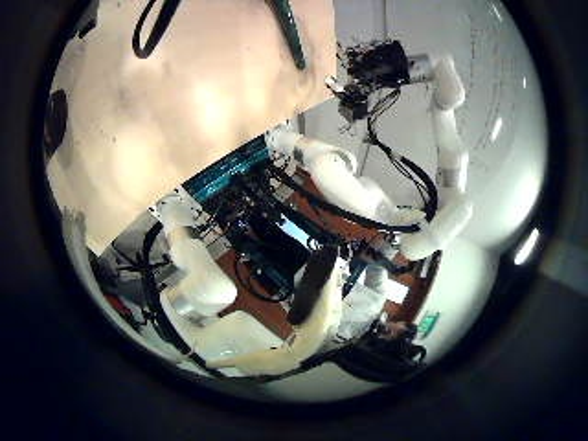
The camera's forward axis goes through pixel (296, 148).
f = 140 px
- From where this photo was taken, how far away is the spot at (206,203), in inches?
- Looks like 16.4 inches.
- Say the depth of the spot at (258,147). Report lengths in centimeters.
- I'd say 50.4 centimeters.
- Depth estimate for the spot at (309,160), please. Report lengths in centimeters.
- Its depth is about 42.3 centimeters.
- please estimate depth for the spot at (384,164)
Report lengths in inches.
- Roughly 45.6 inches.
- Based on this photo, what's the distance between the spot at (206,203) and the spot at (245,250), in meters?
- Looks like 0.455 meters.
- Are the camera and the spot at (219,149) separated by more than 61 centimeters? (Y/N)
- N
